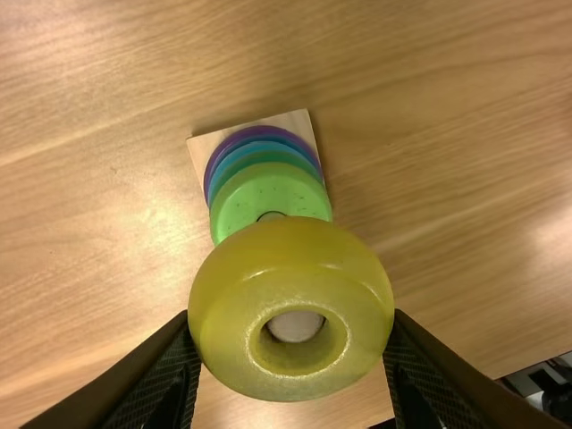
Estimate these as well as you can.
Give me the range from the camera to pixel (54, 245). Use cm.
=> Estimated at 25.6 cm.
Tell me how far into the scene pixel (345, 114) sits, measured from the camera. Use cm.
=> About 25.5 cm from the camera.
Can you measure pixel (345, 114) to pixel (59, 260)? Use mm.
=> My estimate is 238 mm.
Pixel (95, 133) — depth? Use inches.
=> Maybe 9.3 in.
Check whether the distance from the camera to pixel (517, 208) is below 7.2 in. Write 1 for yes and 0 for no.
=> 0
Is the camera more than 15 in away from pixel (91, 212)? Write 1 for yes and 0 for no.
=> 0
